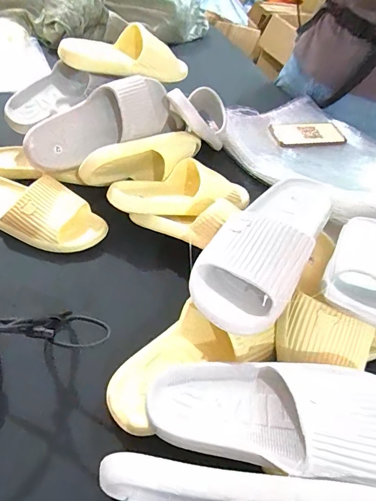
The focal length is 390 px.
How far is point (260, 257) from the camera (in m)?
0.44
